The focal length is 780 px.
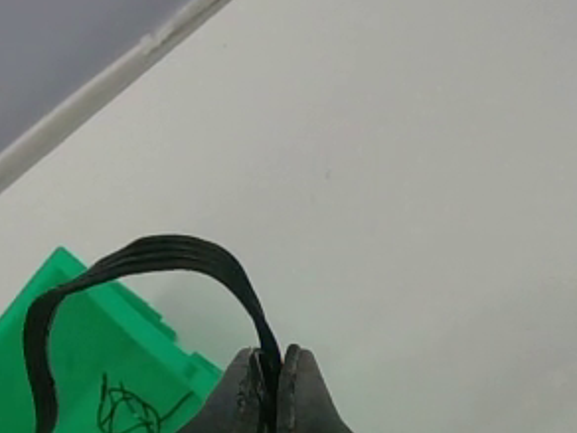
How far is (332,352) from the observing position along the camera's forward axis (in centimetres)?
38.8

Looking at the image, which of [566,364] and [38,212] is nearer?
[566,364]

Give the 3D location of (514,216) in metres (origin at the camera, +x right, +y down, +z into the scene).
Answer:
(0.112, 0.000, 0.385)

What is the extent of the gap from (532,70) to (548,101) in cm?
2.4

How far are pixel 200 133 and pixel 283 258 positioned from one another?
119mm

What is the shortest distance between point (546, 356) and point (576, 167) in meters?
0.099

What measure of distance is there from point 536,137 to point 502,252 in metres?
0.067

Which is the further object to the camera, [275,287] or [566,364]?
[275,287]

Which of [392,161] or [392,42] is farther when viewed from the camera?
[392,42]

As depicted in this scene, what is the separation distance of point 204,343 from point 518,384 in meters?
0.170

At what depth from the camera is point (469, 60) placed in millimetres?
444

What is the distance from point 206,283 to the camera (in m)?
0.443

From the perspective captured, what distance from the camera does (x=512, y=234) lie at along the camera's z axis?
0.380 metres

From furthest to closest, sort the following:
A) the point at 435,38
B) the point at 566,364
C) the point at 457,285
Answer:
the point at 435,38, the point at 457,285, the point at 566,364

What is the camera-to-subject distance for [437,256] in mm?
391

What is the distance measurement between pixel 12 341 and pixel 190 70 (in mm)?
222

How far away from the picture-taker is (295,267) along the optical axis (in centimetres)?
42.3

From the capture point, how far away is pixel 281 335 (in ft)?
1.332

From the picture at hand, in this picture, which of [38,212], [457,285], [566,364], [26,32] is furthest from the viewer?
[26,32]

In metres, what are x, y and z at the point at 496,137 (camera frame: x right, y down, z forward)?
(0.110, -0.041, 0.411)

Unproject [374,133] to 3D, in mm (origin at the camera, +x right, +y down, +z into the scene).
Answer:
(49, -46, 447)

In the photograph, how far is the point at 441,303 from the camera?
37.8 centimetres

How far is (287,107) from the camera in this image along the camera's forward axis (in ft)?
1.589
